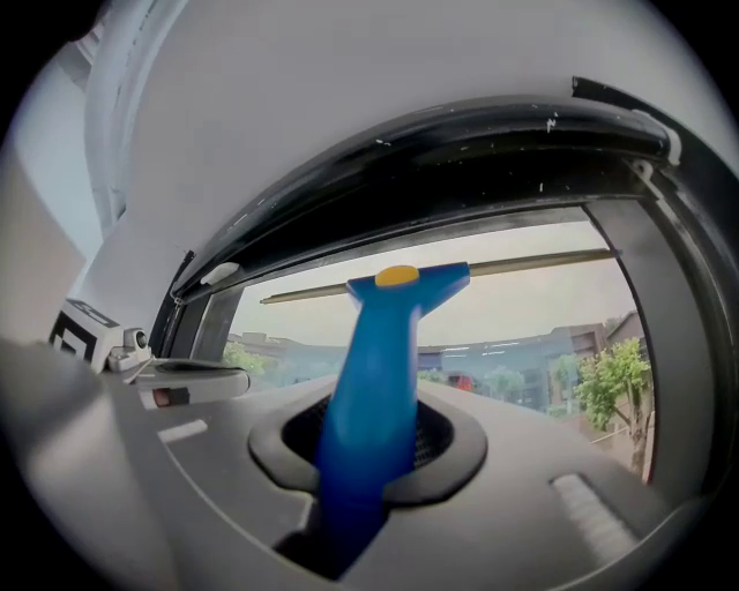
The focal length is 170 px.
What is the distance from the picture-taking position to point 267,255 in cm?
13.1

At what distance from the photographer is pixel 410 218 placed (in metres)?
0.088

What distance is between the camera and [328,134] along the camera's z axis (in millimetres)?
166

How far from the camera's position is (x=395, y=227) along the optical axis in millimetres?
92

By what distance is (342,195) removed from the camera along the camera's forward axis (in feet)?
0.313

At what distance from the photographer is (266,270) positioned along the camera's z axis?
13.7 centimetres

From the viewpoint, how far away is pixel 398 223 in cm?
9.0
